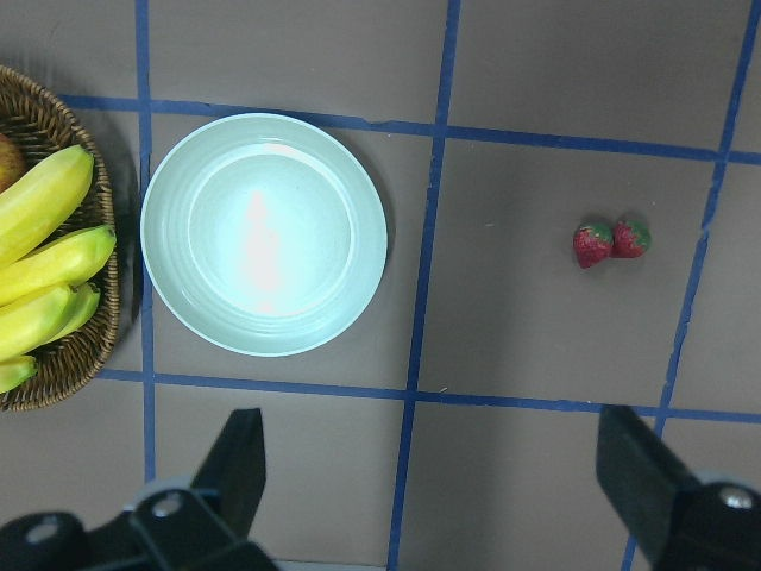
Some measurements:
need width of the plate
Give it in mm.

approx. 196 mm

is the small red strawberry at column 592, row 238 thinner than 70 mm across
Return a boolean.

true

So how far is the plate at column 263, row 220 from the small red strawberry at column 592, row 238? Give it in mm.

approx. 271 mm

